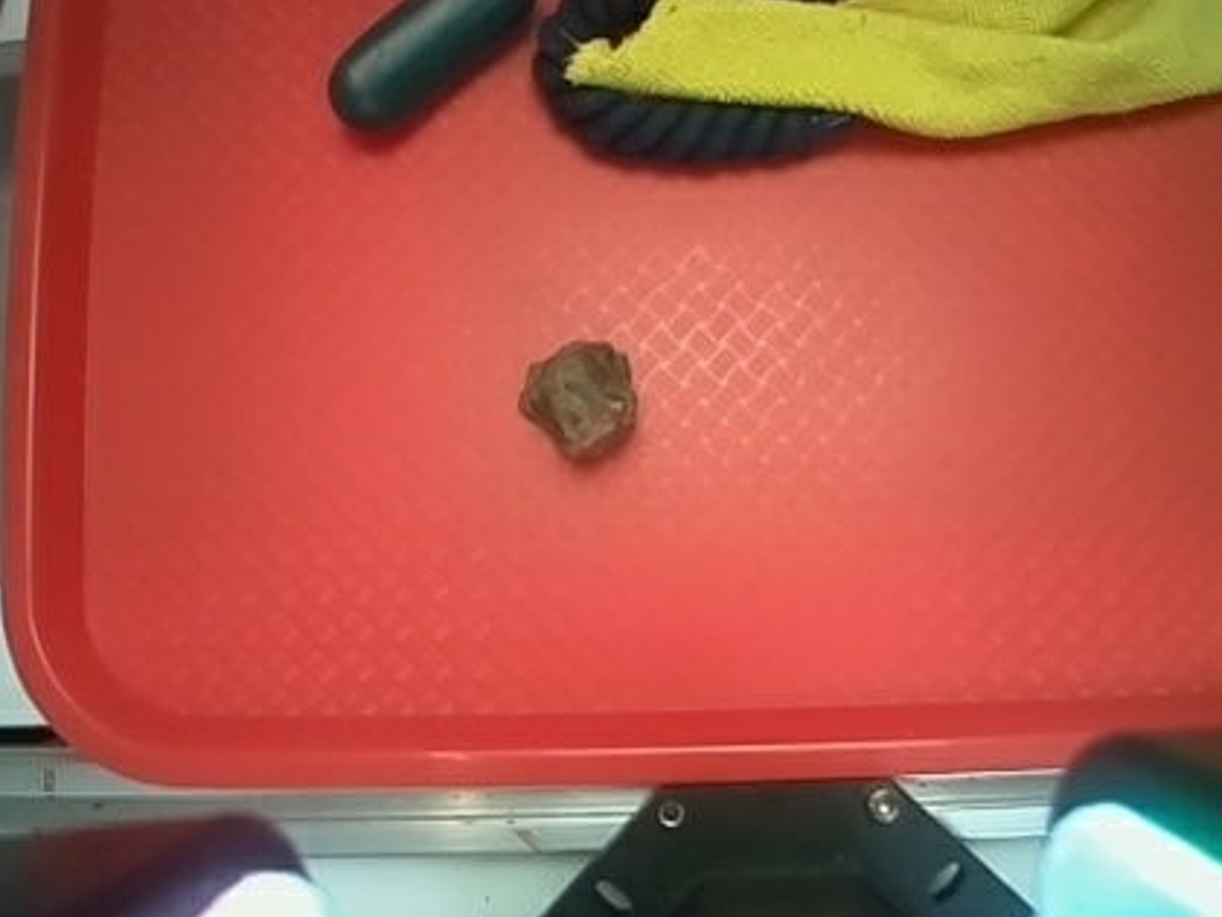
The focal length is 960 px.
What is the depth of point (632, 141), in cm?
28.4
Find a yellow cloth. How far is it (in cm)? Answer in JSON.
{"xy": [984, 50], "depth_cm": 27.6}
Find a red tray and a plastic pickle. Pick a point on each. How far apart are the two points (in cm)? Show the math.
Red tray: at (984, 615), depth ≈ 28.7 cm
Plastic pickle: at (432, 39), depth ≈ 27.8 cm
Offset in the image plane ≈ 23.7 cm
Depth offset = 28.7 - 27.8 = 0.9 cm
Total distance = √(offset in the image plane² + depth offset²) = √(23.7² + 0.9²) = 23.7 cm
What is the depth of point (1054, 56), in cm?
27.7
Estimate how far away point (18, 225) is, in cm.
27.4
